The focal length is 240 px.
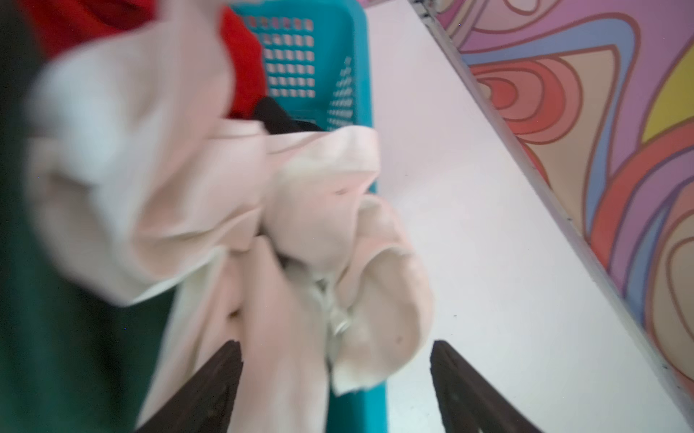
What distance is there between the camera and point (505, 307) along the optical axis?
261mm

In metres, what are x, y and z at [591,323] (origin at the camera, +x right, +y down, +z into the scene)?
(0.275, 0.108, 0.260)

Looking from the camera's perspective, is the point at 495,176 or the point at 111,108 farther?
the point at 495,176

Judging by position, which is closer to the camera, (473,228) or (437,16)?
(473,228)

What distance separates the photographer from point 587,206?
0.999ft

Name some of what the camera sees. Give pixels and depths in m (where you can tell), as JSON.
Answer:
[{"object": "dark green shirt", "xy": [38, 337]}, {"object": "off-white shirt", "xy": [158, 168]}, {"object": "turquoise basket", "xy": [319, 56], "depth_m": 0.254}, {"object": "red shirt", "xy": [244, 75]}]

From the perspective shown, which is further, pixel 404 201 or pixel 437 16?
pixel 437 16

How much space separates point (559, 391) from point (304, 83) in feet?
1.32

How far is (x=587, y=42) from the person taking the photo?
10.11 inches

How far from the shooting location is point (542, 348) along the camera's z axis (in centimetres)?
25.2

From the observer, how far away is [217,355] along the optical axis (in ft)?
0.27

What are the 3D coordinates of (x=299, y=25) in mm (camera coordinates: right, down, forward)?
(-34, -169, 231)

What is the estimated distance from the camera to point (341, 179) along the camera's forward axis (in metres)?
0.16

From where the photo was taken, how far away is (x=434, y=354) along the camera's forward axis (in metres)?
0.09

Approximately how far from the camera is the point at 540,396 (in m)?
0.24

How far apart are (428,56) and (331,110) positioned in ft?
0.58

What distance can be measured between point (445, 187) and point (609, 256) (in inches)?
8.72

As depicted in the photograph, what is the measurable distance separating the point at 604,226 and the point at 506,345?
0.638ft
